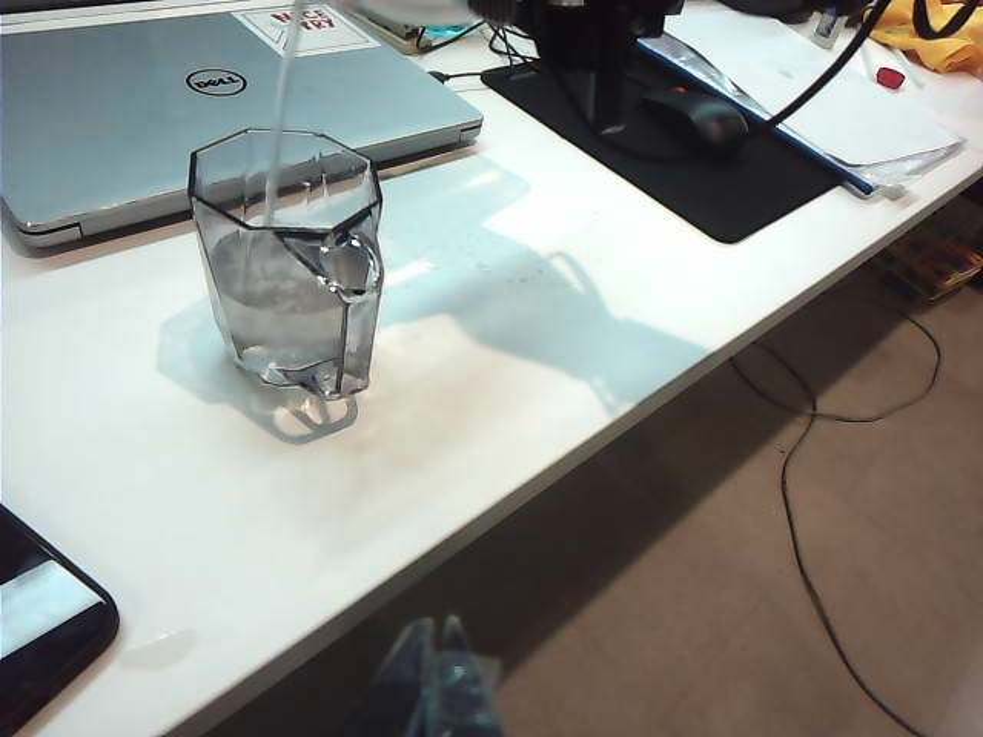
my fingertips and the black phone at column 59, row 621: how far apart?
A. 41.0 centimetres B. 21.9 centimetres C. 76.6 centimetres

B.

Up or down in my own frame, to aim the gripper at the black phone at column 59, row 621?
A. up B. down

B.

